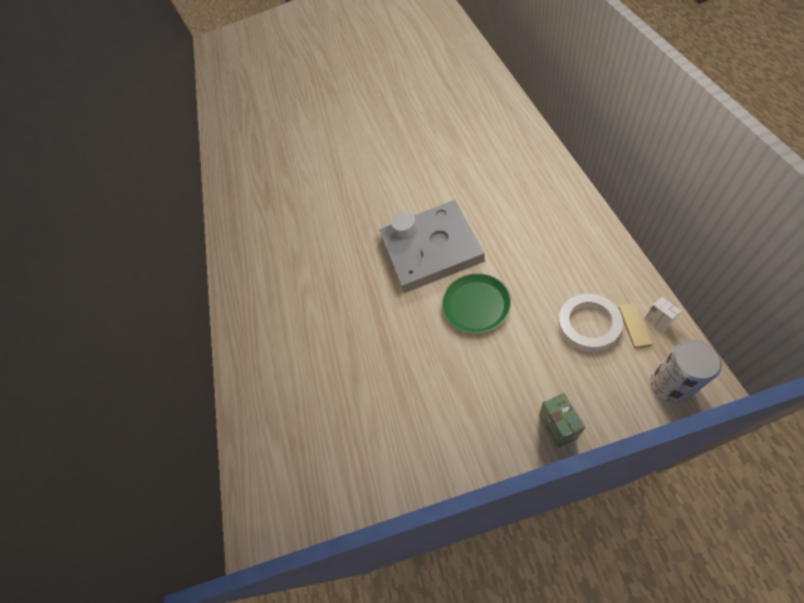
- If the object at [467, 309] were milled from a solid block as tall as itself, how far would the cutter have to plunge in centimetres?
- 1.2 cm
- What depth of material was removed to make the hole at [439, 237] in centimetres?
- 1.2 cm
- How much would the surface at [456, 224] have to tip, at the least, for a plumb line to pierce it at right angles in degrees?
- 0 deg
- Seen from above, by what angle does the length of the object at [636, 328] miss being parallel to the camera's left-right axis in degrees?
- 85 deg
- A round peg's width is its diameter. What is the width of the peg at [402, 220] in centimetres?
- 5.3 cm
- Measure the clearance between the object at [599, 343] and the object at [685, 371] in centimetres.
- 8.0 cm
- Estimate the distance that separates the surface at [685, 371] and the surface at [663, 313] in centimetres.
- 14.7 cm
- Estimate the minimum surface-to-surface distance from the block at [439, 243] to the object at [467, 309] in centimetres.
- 2.2 cm
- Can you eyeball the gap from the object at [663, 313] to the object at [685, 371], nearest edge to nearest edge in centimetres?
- 6.6 cm
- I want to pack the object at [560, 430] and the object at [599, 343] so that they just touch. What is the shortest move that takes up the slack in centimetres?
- 11.9 cm
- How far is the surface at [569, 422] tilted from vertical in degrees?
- 90 deg
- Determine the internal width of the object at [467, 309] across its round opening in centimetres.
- 13.4 cm
